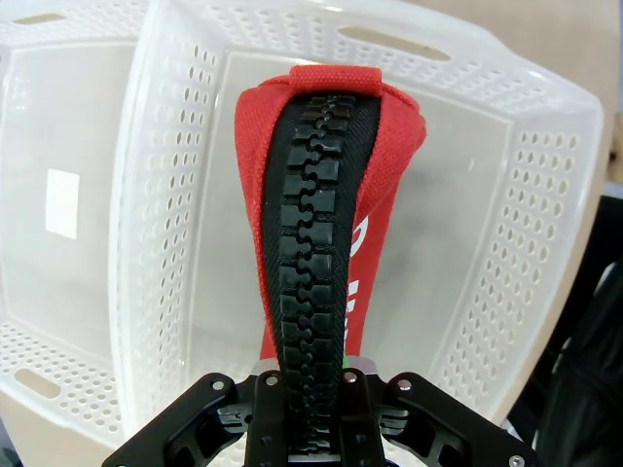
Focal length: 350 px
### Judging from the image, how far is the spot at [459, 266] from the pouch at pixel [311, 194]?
Roughly 0.17 m

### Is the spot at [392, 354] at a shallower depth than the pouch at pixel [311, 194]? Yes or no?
No

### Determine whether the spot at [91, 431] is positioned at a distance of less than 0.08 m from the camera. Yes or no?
No

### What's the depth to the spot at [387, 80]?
Roughly 0.19 m

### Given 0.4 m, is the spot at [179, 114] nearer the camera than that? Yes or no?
Yes

